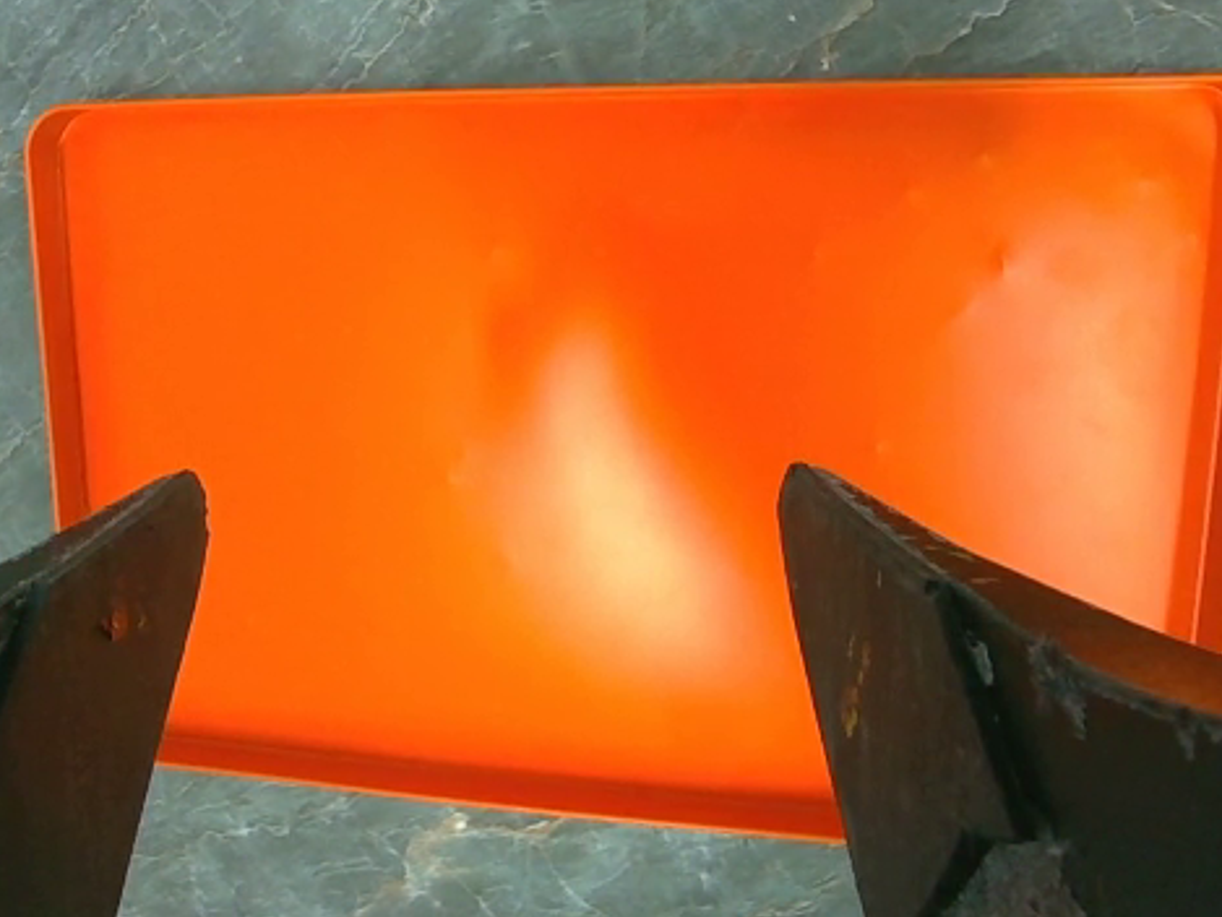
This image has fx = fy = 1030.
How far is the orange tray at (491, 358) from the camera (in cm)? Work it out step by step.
True size: about 20.8 cm
Edge pixels: (655, 88), (666, 820)
Apparent size = sqrt((666 - 655)^2 + (820 - 88)^2) = 732 px
Distance from the camera = focal length * true size / apparent size = 1030 * 20.8 / 732 = 29.3 cm
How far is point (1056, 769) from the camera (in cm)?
7.6
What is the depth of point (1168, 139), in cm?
24.5
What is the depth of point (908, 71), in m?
0.26
